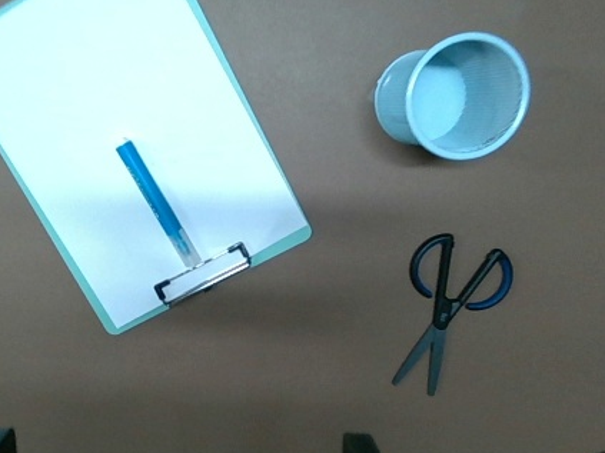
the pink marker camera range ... pink marker not visible
the blue marker approach depth from the gripper tips ... 34.8 cm
